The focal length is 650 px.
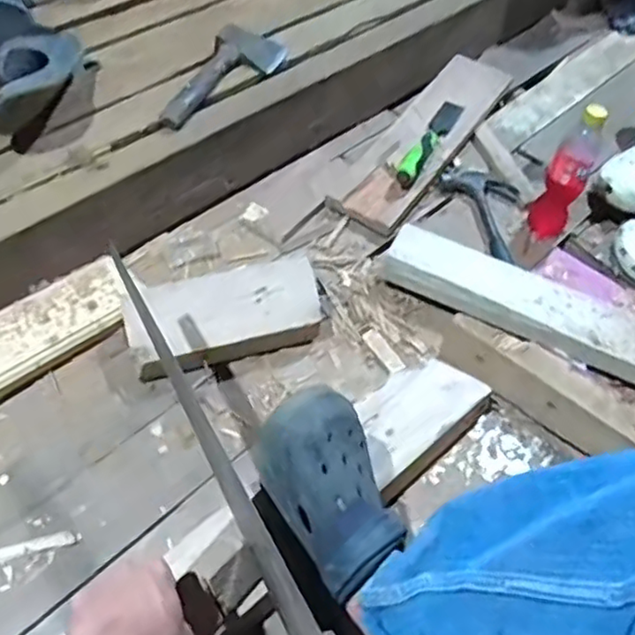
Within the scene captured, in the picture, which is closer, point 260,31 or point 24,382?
point 24,382

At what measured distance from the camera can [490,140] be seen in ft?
3.771

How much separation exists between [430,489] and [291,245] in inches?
16.32

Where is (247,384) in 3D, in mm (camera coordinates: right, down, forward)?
(-88, 85, 824)

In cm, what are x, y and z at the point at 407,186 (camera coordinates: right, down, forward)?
(14.1, -20.4, 101.5)

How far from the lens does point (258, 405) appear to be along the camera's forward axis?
81.1cm

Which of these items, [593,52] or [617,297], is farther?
[593,52]

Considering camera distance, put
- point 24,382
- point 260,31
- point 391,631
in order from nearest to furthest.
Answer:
point 391,631 < point 24,382 < point 260,31

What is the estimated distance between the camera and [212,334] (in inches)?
31.78

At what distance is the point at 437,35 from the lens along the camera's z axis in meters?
1.204

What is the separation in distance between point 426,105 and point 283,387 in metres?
0.636

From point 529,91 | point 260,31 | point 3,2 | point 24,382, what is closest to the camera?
point 24,382

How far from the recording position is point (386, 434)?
2.386 feet

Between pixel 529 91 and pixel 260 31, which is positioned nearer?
pixel 260 31

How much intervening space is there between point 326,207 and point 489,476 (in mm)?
474

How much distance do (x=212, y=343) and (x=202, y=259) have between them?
0.180 m

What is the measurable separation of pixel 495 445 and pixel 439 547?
299 mm

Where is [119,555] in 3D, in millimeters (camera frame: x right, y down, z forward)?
(-208, 250, 683)

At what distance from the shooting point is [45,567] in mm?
668

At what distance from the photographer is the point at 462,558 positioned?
1.651ft

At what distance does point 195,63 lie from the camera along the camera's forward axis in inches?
40.61

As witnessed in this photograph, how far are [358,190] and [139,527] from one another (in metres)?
0.589

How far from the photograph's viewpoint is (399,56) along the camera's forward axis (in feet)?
3.841
